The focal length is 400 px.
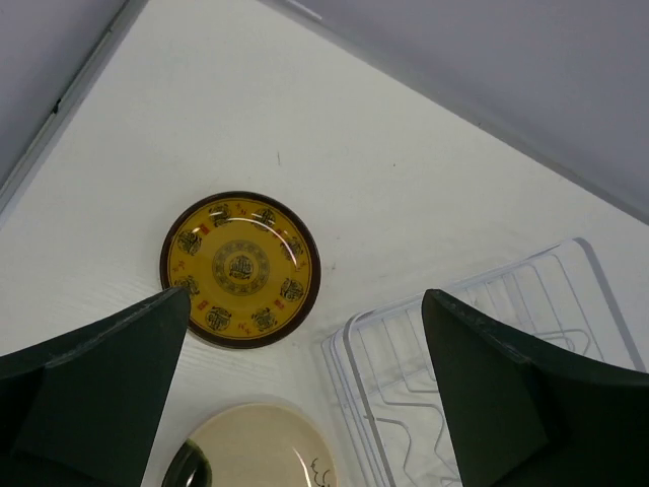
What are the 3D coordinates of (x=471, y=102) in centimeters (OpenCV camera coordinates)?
(21.8, -21.4, 57.2)

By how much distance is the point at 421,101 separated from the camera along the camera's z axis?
53.6 cm

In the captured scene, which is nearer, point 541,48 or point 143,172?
point 143,172

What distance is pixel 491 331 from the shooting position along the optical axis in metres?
0.099

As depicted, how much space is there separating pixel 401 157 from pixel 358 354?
24.8 cm

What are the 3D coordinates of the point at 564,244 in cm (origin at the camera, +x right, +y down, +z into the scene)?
(34.9, -0.9, 56.2)

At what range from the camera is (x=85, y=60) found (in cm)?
39.6

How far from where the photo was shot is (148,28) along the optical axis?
1.379ft

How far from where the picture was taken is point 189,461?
31.8 cm

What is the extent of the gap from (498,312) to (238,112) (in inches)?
15.23

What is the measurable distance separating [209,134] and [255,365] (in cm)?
23.8

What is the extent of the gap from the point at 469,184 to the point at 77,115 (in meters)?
0.456

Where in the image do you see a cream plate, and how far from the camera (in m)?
[255,446], 0.343 m

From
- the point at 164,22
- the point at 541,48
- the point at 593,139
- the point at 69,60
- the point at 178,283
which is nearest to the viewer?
the point at 178,283

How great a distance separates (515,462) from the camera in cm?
8.0

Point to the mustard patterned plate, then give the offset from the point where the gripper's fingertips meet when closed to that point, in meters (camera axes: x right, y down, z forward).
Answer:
(240,268), offset (-0.071, 0.001, 0.233)

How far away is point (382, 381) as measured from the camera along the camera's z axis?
405 millimetres

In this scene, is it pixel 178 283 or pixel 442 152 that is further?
pixel 442 152

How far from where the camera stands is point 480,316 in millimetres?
111
